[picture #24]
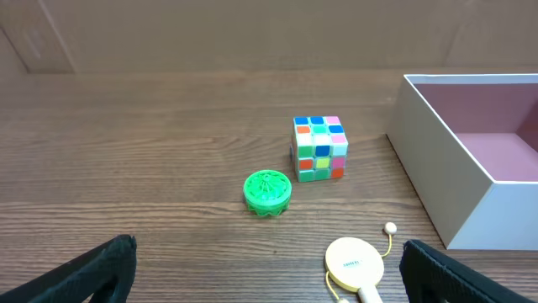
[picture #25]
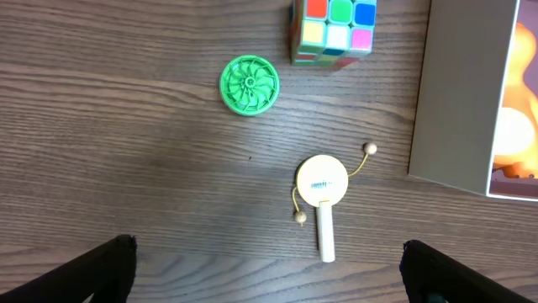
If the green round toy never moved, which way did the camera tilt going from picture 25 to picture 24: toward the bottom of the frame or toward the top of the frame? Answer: Toward the top of the frame
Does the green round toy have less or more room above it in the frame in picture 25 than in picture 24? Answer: Less
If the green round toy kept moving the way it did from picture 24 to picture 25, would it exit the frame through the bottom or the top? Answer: The top
